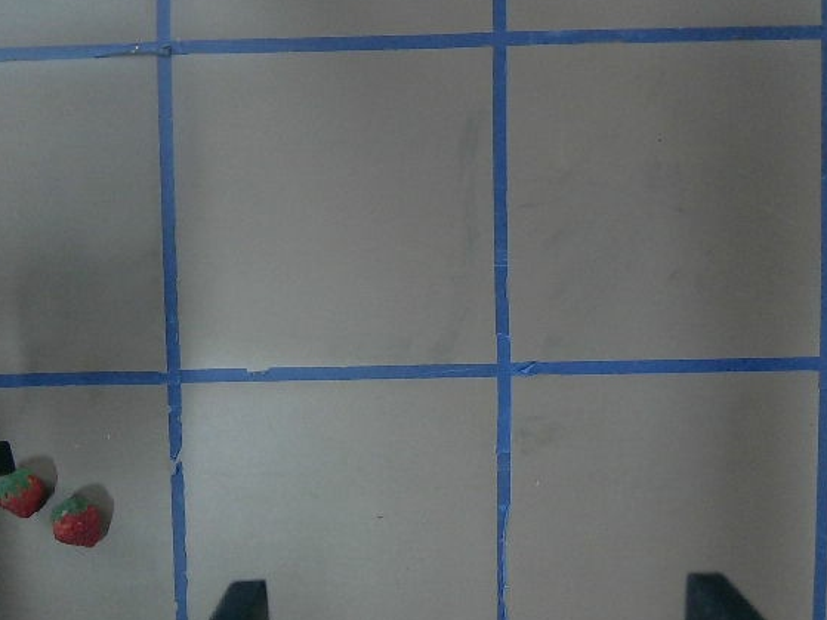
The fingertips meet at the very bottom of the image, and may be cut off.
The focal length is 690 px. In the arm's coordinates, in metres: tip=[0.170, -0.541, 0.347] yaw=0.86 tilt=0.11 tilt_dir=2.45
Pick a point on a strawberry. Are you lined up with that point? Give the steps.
Strawberry: pixel (19, 492)
Spot straight below the gripper: (444, 428)
Gap right in the image ≈ -0.302 m
Gap up in the image ≈ -0.036 m
Image right, in the arm's axes = (cos(yaw), sin(yaw)) = (cos(0.86), sin(0.86)) = (0.652, 0.758)
Image up, in the arm's axes = (-sin(yaw), cos(yaw)) = (-0.758, 0.652)
Move = gap right × image right + gap up × image up = -0.302 × (0.652, 0.758) + (-0.036) × (-0.758, 0.652) = (-0.170, -0.252) m
New position = tip + move = (0.170, -0.541) + (-0.170, -0.252) = (0.000, -0.793) m
Length of the move = √((-0.170)² + (-0.252)²) = 0.304 m
Lined up (within 0.02 m)? 0.304 ≥ 0.02, so no
